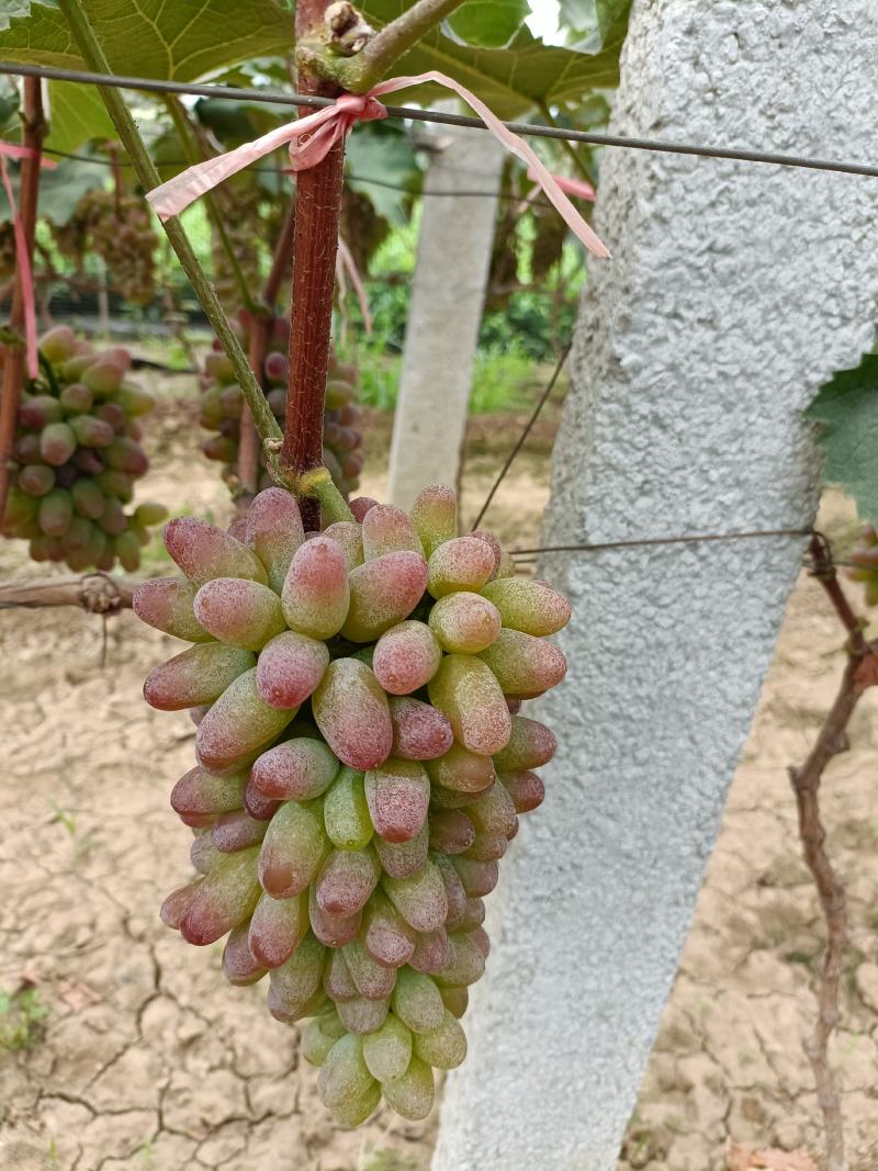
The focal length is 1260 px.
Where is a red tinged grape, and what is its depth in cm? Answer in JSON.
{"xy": [195, 677], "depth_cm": 39.8}
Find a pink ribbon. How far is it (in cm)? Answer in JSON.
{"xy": [339, 128], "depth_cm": 36.4}
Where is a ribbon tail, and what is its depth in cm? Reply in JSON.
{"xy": [510, 146], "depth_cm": 38.2}
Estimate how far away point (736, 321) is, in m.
0.478
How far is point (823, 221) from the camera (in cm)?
46.6
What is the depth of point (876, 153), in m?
0.464
